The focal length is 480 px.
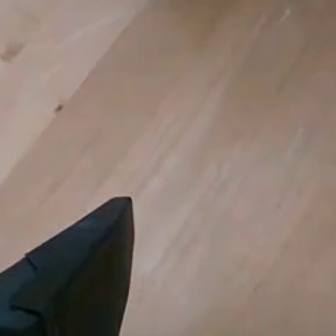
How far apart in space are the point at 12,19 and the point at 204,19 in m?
0.117

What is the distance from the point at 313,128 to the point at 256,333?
0.105 m

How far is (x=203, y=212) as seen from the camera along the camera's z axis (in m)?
0.238

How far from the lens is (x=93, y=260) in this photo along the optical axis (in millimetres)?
79

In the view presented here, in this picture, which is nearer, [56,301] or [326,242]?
[56,301]

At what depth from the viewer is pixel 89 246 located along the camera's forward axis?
3.16 inches

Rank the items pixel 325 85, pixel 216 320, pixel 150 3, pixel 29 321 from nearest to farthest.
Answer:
1. pixel 29 321
2. pixel 216 320
3. pixel 325 85
4. pixel 150 3

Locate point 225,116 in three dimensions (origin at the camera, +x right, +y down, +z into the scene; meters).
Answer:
(0.031, -0.028, 0.252)

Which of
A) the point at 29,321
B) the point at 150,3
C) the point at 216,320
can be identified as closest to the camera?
the point at 29,321

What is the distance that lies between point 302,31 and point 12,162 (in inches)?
6.91

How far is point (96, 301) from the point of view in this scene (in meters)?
0.081

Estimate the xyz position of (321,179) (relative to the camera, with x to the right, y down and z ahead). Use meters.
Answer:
(0.077, 0.006, 0.235)

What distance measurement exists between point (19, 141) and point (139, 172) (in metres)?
0.070

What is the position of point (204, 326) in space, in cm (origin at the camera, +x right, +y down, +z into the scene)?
(1.7, 7.2, 22.2)

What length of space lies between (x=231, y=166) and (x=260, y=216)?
0.029 meters

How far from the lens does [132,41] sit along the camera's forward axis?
10.71 inches

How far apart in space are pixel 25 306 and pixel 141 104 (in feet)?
0.667

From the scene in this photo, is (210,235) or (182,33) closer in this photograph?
(210,235)

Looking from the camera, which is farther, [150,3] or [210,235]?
[150,3]

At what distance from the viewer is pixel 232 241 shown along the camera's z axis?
0.232 metres

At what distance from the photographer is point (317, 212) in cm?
23.1

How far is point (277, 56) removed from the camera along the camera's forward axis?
0.848 feet

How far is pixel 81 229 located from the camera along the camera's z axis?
87 mm
